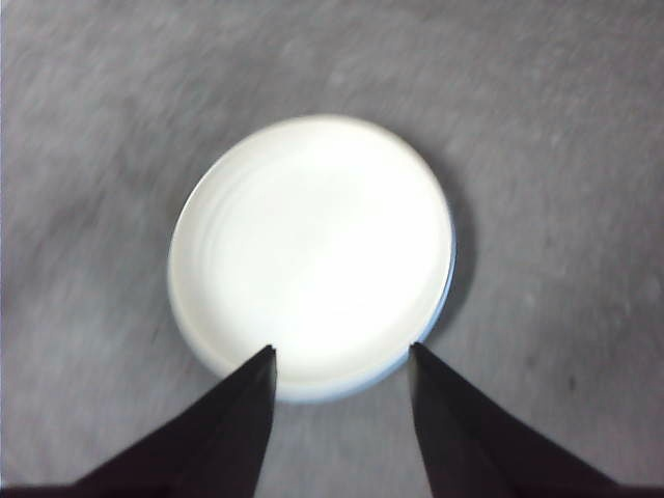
Checking: how far is the spot at 422,276 from my camera right now in centimetres? No need to be exact. Tell me briefly.

31 cm or so.

Distance of the spot at 242,329 from the lens in centimetres? No need to be exact. Answer in a sentence.

It's 34 cm away.

So how far away from us is the white plate located at 310,255 in this picture in centimetres? No need to be exact. Tell me briefly.

About 35 cm.

Quick one: depth of the spot at 517,33 in centimetres? No need to be exact. Tell me briefly.

Somewhere near 37 cm.

